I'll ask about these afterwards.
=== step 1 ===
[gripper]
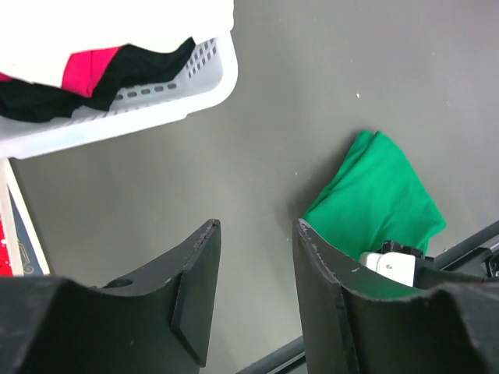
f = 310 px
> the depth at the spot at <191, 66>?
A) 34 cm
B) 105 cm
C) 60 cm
A
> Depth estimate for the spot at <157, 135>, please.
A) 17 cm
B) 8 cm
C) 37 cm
C
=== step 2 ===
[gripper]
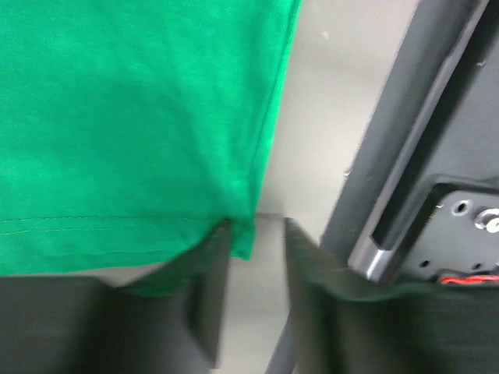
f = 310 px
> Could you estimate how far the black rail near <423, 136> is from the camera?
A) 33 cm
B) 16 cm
B
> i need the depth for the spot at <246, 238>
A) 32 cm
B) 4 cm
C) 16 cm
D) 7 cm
C
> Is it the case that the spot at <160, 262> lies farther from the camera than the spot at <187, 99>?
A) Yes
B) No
A
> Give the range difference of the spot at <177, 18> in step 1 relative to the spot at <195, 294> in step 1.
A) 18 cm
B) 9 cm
A
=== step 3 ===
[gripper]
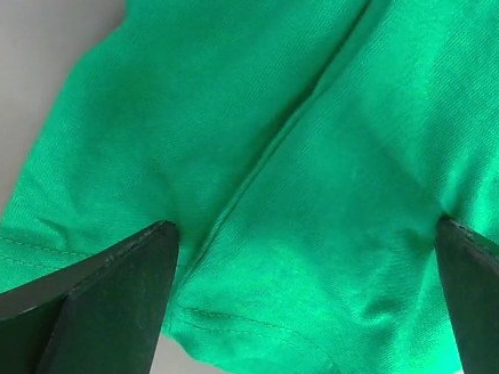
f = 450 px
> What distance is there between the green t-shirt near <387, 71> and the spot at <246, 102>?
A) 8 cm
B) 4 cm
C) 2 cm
B
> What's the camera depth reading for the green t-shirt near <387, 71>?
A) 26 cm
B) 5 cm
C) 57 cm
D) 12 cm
D
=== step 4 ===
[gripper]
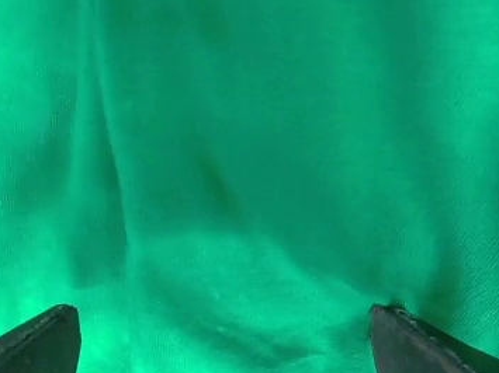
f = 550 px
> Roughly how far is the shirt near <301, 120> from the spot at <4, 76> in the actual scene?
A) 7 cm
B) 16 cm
A
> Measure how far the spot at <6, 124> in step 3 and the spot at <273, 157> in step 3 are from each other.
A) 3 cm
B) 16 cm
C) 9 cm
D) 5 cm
C
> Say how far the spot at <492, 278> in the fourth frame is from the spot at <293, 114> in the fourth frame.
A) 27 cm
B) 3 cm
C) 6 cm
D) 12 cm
C
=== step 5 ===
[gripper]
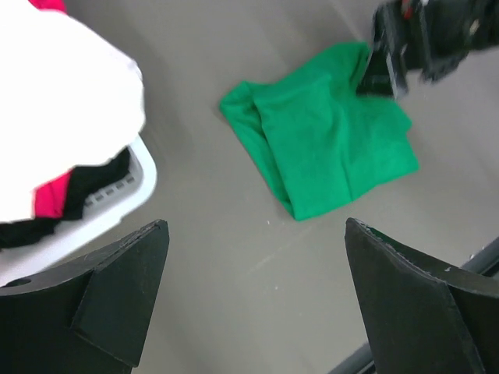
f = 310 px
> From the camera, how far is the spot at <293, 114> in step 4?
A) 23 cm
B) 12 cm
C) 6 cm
B
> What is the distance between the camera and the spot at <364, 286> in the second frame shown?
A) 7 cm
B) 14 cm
A
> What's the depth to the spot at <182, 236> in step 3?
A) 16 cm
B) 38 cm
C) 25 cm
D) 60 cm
A
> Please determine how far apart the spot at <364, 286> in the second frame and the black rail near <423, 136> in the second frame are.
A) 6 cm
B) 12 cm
B
